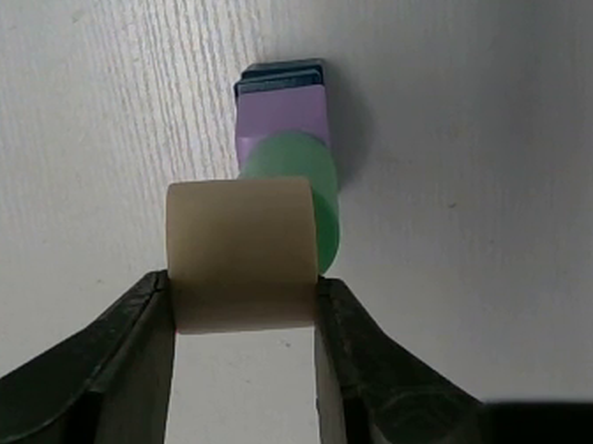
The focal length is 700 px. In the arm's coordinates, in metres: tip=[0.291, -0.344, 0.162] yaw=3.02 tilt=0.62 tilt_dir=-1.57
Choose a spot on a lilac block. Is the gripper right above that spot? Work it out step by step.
Lilac block: at (297, 110)
Spot straight below the gripper: (246, 292)
Gap right in the picture ≈ 0.006 m
Gap up in the picture ≈ 0.027 m
Picture right, in the arm's axes = (cos(yaw), sin(yaw)) = (cos(3.02), sin(3.02)) = (-0.993, 0.121)
Picture up, in the arm's axes = (-sin(yaw), cos(yaw)) = (-0.121, -0.993)
Move = gap right · picture right + gap up · picture up = 0.006 · (-0.993, 0.121) + 0.027 · (-0.121, -0.993) = (-0.009, -0.026) m
New position = tip + move = (0.291, -0.344) + (-0.009, -0.026) = (0.282, -0.370) m
Distance to move = √((-0.009)² + (-0.026)²) = 0.028 m
Lined up (within 0.02 m)? 0.028 ≥ 0.02, so no
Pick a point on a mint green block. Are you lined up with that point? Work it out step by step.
Mint green block: at (286, 154)
Spot straight below the gripper: (246, 292)
Gap right in the picture ≈ 0.004 m
Gap up in the picture ≈ 0.017 m
Picture right, in the arm's axes = (cos(yaw), sin(yaw)) = (cos(3.02), sin(3.02)) = (-0.993, 0.121)
Picture up, in the arm's axes = (-sin(yaw), cos(yaw)) = (-0.121, -0.993)
Move = gap right · picture right + gap up · picture up = 0.004 · (-0.993, 0.121) + 0.017 · (-0.121, -0.993) = (-0.006, -0.016) m
New position = tip + move = (0.291, -0.344) + (-0.006, -0.016) = (0.285, -0.360) m
Distance to move = √((-0.006)² + (-0.016)²) = 0.017 m
Lined up (within 0.02 m)? 0.017 < 0.02, so yes
